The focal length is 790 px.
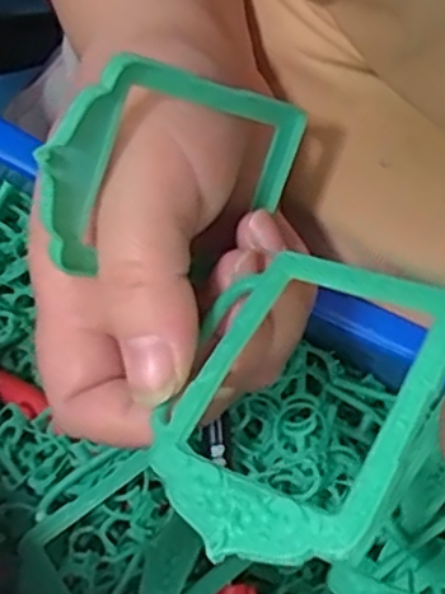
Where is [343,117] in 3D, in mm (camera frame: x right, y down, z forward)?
(36, -54, 234)

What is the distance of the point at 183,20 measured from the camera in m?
0.207

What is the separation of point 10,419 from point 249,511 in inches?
6.00

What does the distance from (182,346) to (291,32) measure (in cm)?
11.9

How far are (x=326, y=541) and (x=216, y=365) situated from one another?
0.049 m

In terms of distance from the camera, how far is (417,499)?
0.242m

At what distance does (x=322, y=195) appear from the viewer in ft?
0.791

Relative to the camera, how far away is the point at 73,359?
0.195 metres

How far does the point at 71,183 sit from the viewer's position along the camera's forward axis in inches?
6.84

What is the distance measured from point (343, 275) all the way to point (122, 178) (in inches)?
2.15

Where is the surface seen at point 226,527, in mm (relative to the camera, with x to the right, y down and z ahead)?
(1, 44, 154)

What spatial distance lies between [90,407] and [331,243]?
0.322 feet

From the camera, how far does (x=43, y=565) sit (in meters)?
0.256

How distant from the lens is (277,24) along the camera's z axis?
24.8cm

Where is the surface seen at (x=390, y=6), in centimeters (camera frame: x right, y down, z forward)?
(3.9, -6.7, 18.0)

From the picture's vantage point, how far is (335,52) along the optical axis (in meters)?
0.238

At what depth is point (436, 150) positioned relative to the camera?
222 mm

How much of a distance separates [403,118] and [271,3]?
6.1 centimetres
